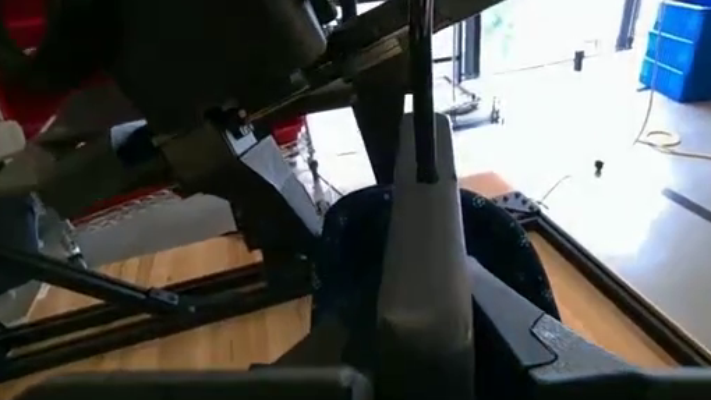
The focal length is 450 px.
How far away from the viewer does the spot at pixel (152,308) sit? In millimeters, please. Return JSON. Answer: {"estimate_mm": 600}
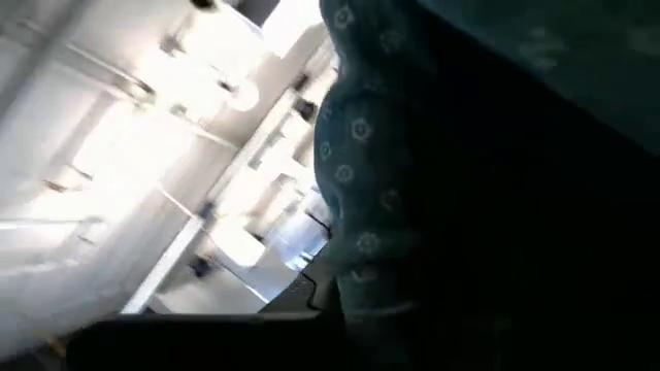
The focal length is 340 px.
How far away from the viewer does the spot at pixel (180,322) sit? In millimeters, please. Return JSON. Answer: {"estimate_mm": 36}
